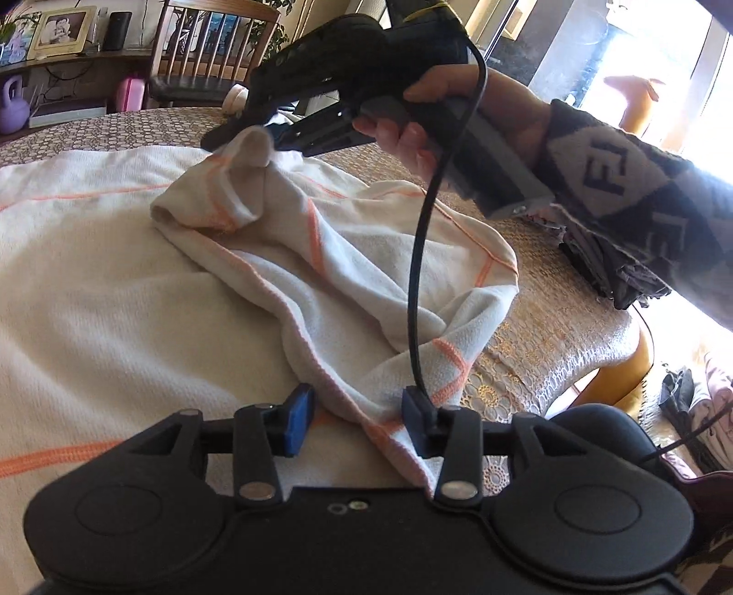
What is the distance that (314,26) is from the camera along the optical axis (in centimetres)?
130.0

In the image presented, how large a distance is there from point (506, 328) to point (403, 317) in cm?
16.2

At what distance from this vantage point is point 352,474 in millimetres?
137

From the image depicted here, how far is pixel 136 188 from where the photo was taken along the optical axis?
0.228m

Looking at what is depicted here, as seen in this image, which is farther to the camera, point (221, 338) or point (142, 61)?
point (142, 61)

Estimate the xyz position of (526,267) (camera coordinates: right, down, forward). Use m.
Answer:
(0.244, -0.069, 0.461)

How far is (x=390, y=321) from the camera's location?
0.643ft

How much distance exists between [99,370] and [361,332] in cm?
14.2

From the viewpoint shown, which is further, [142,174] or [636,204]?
[142,174]

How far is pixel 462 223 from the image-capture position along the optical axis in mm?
332

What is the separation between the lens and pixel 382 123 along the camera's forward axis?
184mm

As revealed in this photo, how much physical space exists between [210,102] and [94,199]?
70.8cm

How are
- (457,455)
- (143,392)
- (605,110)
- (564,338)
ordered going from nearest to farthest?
(457,455) < (143,392) < (564,338) < (605,110)

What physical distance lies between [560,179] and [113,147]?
42.6 cm

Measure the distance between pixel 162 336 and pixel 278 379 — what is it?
0.063m

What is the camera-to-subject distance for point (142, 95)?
102.4cm

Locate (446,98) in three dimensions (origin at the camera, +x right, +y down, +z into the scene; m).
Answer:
(0.048, -0.123, 0.162)

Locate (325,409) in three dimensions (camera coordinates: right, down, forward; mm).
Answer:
(-17, 44, 154)

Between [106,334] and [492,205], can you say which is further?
[492,205]

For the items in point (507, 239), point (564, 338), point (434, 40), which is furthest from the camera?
point (507, 239)

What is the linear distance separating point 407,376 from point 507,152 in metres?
0.132

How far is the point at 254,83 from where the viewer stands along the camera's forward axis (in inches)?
6.34

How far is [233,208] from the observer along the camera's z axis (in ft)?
0.626
